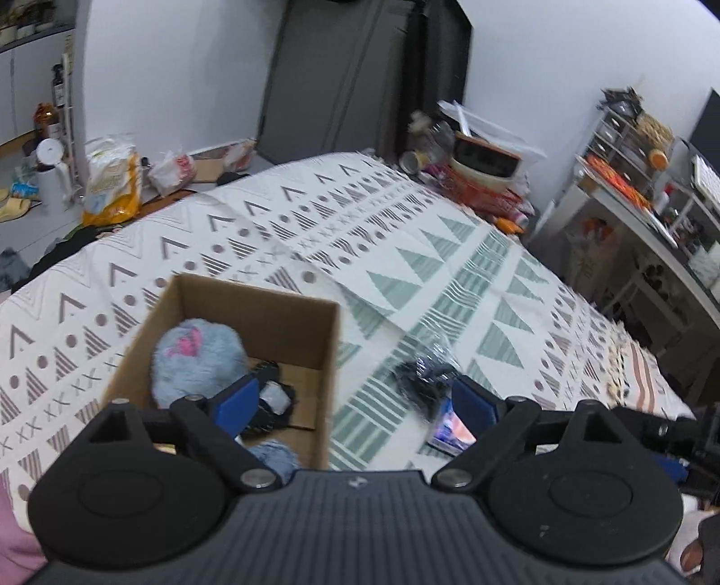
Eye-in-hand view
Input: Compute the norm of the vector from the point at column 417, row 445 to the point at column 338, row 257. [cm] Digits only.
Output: 28
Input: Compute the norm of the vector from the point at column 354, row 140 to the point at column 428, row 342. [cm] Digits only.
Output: 114
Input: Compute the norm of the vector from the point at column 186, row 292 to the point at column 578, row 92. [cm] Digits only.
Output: 111
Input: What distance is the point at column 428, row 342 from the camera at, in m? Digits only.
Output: 0.38
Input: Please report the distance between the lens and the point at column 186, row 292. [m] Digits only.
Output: 0.27
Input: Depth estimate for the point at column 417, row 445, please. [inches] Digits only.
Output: 12
